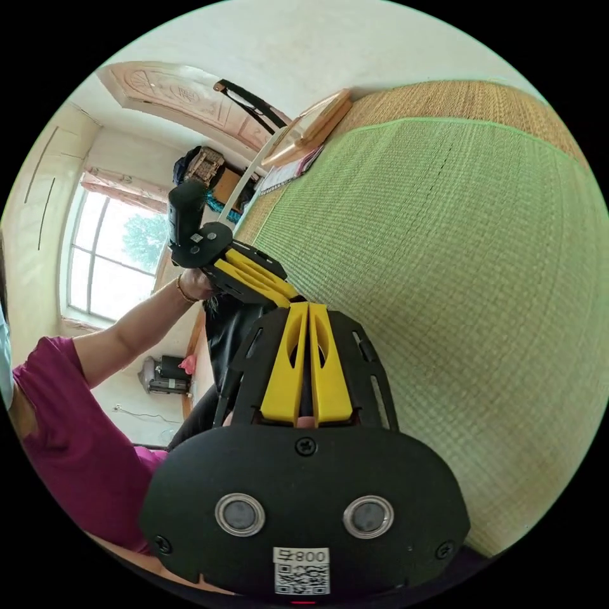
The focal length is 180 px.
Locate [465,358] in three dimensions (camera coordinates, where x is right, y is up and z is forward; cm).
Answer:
(15.5, -4.6, 13.1)

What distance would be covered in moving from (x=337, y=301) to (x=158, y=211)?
326.0 cm

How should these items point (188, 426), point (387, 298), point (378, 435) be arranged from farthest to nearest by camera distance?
point (188, 426) → point (387, 298) → point (378, 435)

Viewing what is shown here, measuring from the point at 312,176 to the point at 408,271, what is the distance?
432 millimetres

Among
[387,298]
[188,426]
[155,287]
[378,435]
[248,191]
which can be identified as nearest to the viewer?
[378,435]

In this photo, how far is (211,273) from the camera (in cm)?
17.1

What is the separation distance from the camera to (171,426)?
255.6 centimetres

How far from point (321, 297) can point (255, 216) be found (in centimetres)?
59.6

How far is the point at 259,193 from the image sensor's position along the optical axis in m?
0.742

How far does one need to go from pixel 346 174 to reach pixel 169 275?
12.712 ft

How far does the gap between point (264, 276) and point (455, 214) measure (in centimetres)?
24.7

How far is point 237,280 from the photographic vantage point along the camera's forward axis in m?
0.172

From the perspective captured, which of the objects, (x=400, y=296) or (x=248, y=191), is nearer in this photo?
(x=400, y=296)

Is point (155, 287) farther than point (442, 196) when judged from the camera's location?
Yes

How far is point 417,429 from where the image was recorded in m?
0.145

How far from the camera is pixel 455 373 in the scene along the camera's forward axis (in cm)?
13.6

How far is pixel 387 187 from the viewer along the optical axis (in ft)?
0.792

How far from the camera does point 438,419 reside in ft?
0.442

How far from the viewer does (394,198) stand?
0.751 feet

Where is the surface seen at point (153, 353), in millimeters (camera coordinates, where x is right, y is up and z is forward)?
(-3463, -950, 3098)

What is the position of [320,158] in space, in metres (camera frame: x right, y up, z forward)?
(0.041, 0.464, 0.429)

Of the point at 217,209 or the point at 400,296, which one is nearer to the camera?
the point at 400,296

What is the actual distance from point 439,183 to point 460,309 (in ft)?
0.611
